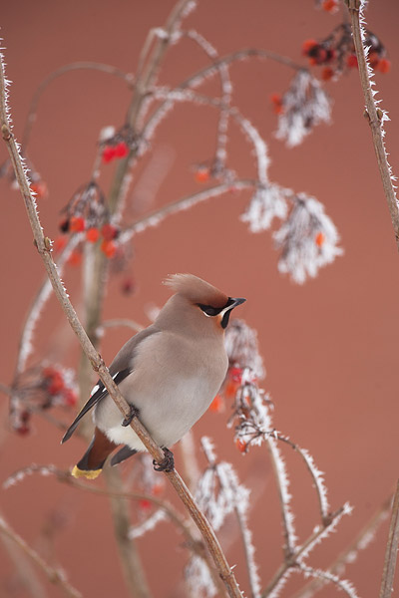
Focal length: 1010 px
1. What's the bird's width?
0.071 metres.
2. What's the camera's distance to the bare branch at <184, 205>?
0.848 metres.
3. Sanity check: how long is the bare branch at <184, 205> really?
0.122 metres.
